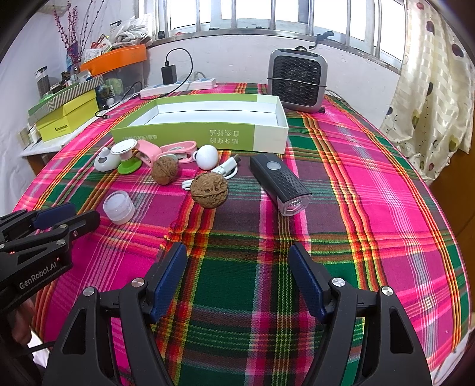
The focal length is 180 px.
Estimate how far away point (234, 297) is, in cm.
10.1
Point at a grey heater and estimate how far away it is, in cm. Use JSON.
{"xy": [298, 80], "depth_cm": 27.9}
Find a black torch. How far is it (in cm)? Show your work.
Position in the image: (280, 183)
Edge pixels: (265, 191), (292, 172)
Size in the image = sqrt((292 - 265)^2 + (191 - 172)^2) = 33 px
Physical size ≈ 2.8 cm
Distance from the camera = focal length * physical size / size in the image = 180 * 2.8 / 33 = 15.3 cm
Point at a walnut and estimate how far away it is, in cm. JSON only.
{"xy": [209, 190], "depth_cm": 13.7}
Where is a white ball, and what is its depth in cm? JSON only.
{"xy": [207, 157], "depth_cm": 17.5}
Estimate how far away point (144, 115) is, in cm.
27.8
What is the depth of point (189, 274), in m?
0.11
